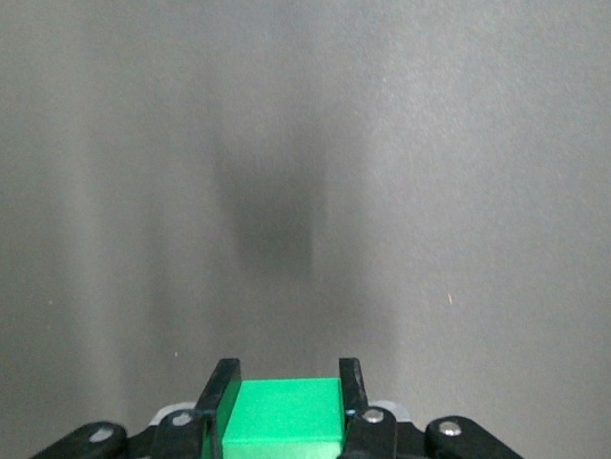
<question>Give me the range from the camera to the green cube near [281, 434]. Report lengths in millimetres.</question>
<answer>129 millimetres, roughly.</answer>
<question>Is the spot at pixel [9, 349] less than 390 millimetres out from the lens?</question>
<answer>yes</answer>
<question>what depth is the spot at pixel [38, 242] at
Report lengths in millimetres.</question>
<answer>231 millimetres, roughly.</answer>
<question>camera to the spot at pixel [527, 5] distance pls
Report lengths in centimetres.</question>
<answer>The spot at pixel [527, 5] sits about 18.9 centimetres away.</answer>
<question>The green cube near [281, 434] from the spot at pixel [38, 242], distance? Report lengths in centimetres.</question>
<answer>17.5 centimetres</answer>
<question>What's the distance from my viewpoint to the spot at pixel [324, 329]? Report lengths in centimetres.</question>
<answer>22.3 centimetres or so.</answer>
